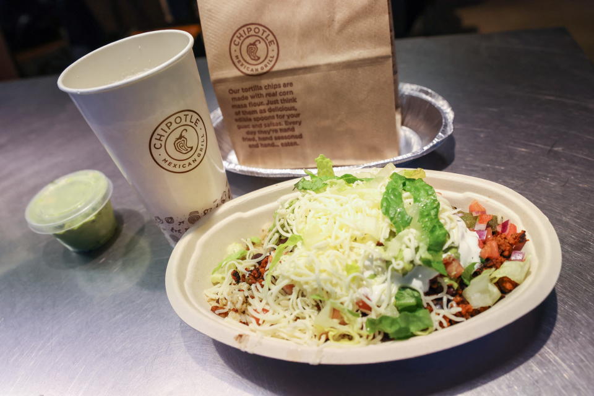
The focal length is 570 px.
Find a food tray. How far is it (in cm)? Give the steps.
Position in the image: (413, 133)
Edge pixels: (223, 159), (451, 118)
Size in the image = sqrt((451 - 223)**2 + (159 - 118)**2) = 232 px
True size ~ 19.3 cm
Depth = focal length * true size / size in the image = 570 * 19.3 / 232 = 47.4 cm
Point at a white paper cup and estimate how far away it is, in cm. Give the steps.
Position in the image: (154, 123)
Edge pixels: (115, 43), (198, 218)
Size in the image = sqrt((198 - 115)**2 + (218 - 43)**2) = 194 px
True size ~ 11.9 cm
Depth = focal length * true size / size in the image = 570 * 11.9 / 194 = 35.0 cm
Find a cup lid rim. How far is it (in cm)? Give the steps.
Position in the image: (75, 213)
Edge pixels: (27, 224), (112, 184)
Size in the image = sqrt((112 - 27)**2 + (224 - 184)**2) = 94 px
True size ~ 6.9 cm
Depth = focal length * true size / size in the image = 570 * 6.9 / 94 = 41.8 cm
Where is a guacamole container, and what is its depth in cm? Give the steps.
Position in the image: (75, 210)
Edge pixels: (25, 213), (112, 208)
Size in the image = sqrt((112 - 25)**2 + (213 - 208)**2) = 87 px
True size ~ 6.6 cm
Depth = focal length * true size / size in the image = 570 * 6.6 / 87 = 43.2 cm
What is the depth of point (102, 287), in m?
0.41
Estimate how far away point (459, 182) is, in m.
0.37
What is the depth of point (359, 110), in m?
0.41
